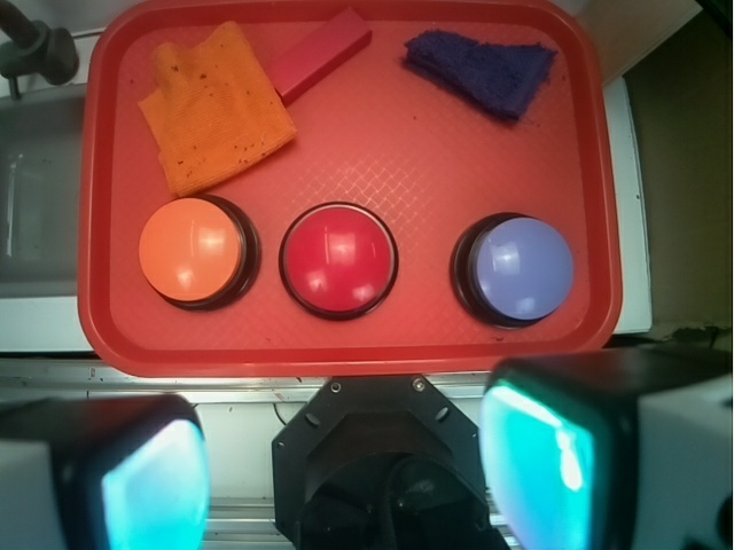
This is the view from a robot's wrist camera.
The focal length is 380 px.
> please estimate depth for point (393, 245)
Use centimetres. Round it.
28 cm
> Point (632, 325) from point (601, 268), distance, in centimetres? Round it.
6 cm
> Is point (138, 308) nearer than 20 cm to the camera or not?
No
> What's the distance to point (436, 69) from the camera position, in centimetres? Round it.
29 cm
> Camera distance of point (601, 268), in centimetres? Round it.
29 cm
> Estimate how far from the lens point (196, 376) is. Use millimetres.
274 mm
